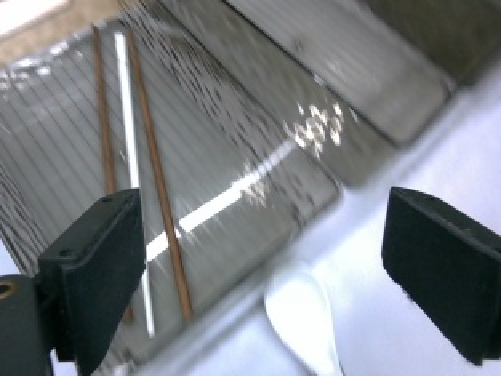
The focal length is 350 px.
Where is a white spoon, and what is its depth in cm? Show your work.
Pixel: (296, 300)
Edge pixels: (276, 330), (330, 316)
Span in the image = sqrt((330 - 276)^2 + (330 - 316)^2) = 56 px
Actual span ≈ 3.9 cm
Distance = focal length * actual span / span in the image = 350 * 3.9 / 56 = 24.4 cm
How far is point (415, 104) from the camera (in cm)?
31.0
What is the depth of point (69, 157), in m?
0.266
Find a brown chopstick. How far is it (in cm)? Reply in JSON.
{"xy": [173, 245], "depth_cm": 24.5}
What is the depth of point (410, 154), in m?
0.292
